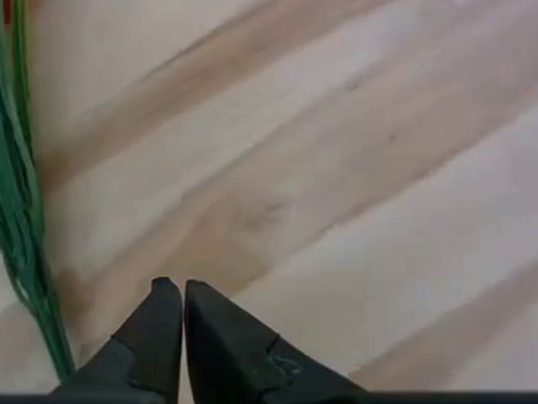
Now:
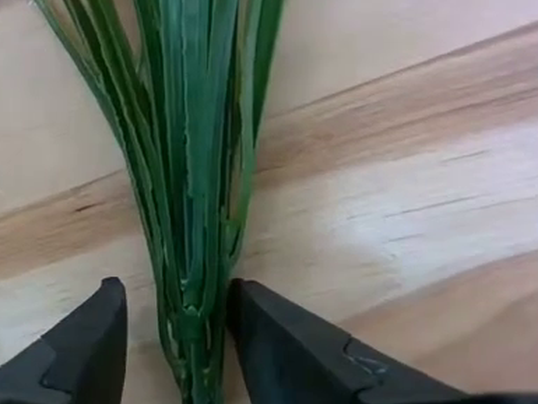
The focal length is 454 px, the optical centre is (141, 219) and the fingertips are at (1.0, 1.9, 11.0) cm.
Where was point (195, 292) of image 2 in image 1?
[22, 256]
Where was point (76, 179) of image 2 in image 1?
out of view
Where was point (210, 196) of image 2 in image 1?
[13, 198]
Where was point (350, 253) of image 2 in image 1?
[111, 213]
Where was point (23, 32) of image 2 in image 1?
out of view
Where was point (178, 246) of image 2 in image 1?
[10, 235]
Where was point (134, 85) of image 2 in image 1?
out of view
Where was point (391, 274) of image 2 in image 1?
[136, 219]
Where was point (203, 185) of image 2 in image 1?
[7, 194]
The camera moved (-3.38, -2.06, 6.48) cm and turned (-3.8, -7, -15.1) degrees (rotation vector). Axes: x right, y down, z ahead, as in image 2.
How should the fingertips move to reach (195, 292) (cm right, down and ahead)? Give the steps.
Match in image 1: (22, 256)
Lens distortion: small
Corrected for the turn = (22, 256) rotated by (3.8, 7, 15.1) degrees = (78, 201)
Disparity in x = 78 - 195 = -117 px
Pixels from centre = 78 - 141 = -63 px
Depth = (focal length × move right - pixels from centre × move ahead) / disparity = (454 × (-3.38) - (-63) × 6.48) / (-117) = (-1534.52 - (-408.24)) / (-117) = -1126.28 / (-117) = 9.6 cm
Right of the camera = (x - centre x) × depth / focal length = (195 - 141) × 9.6 / 454 = 1.1 cm
Down from the camera = (y - centre y) × depth / focal length = (292 - 219) × 9.6 / 454 = 1.5 cm
Offset = (right, down, depth) - fingertips = (1.1, 1.5, 9.6) - (1.0, 1.9, 11.0) = (0.1, -0.4, -1.4) cm
Between the fingers? yes
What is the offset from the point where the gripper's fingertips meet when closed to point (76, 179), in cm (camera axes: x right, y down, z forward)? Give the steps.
Match in image 1: out of view, so can't triangulate
Estimated depth ≈ 11.4 cm
Right of the camera = (x - centre x) × depth / focal length = (76 - 141) × 11.4 / 454 = -1.6 cm
Down from the camera = (y - centre y) × depth / focal length = (179 - 219) × 11.4 / 454 = -1.0 cm
Offset = (right, down, depth) - fingertips = (-1.6, -1.0, 11.4) - (1.0, 1.9, 11.0) = (-2.6, -2.9, 0.4) cm
Between the fingers? no
